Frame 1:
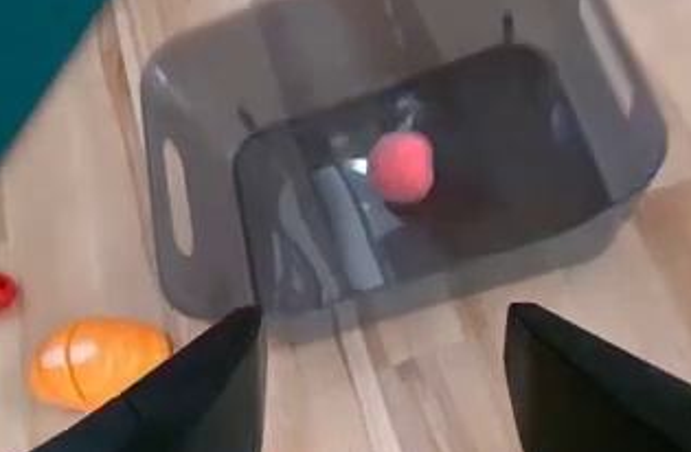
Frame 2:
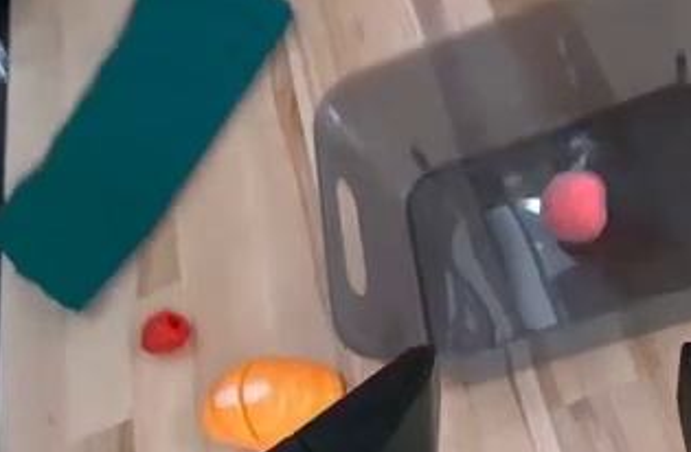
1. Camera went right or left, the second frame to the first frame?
Right.
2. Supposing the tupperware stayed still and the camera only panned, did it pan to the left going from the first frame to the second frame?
Yes.
